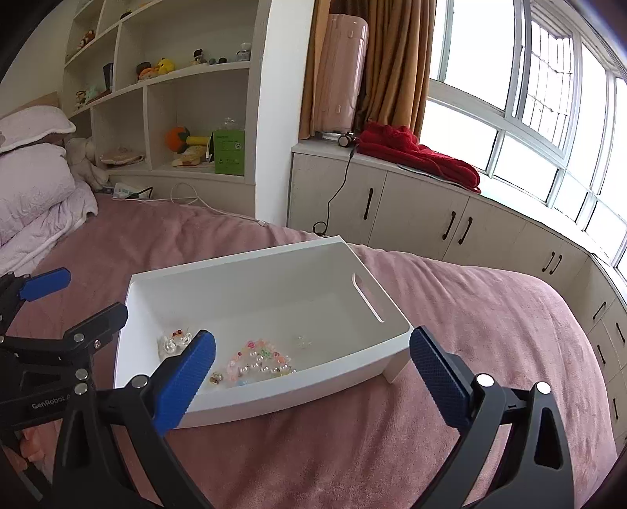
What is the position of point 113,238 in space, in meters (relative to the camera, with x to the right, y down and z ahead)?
(-0.465, -0.051, 0.417)

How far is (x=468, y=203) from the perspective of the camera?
77.9 centimetres

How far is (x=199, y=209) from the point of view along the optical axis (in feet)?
1.789

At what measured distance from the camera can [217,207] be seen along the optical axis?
0.628 meters

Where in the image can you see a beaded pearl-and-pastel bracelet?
[260,361]

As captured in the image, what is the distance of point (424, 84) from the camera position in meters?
0.900

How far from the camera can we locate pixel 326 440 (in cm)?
20.4

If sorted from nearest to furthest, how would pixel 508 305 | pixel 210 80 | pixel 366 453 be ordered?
pixel 366 453 < pixel 508 305 < pixel 210 80

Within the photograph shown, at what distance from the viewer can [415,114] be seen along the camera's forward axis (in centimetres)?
98.5

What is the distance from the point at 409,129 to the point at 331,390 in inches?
44.89

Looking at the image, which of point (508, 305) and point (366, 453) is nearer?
point (366, 453)

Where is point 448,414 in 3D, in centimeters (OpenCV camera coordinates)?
(5.0, 5.7, 6.6)

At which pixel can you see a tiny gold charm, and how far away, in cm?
(215, 378), 25.2 cm

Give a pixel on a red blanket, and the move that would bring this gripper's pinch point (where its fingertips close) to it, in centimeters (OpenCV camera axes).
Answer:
[419,156], offset (41.0, -43.9, 67.5)

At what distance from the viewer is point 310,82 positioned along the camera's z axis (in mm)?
713

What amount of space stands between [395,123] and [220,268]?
1.064 meters

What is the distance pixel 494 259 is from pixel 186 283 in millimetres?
1165

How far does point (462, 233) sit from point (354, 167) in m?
0.522

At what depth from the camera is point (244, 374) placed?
0.261 meters

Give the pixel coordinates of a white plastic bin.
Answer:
(274,396)

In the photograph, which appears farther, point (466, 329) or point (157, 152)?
point (157, 152)
